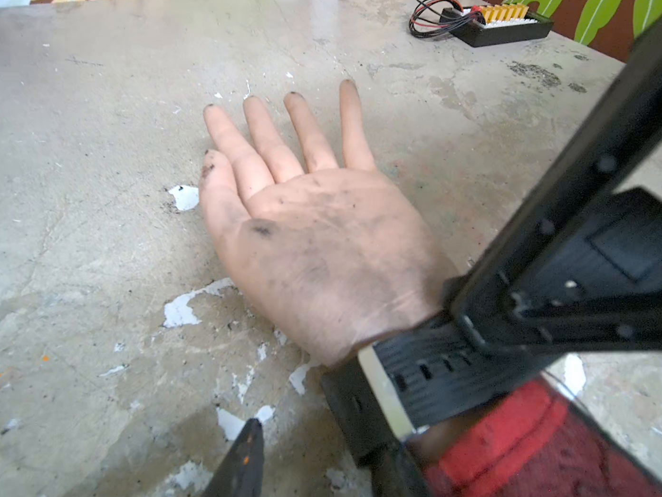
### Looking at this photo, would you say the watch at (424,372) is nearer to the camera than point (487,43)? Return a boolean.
True

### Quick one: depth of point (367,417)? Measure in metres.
Roughly 0.085 m.

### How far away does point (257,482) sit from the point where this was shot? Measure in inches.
Roughly 3.3 in.

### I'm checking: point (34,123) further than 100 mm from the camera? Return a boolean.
True

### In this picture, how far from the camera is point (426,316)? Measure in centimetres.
Roughly 10.0 cm.

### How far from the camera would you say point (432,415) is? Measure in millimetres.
Roughly 79 mm.

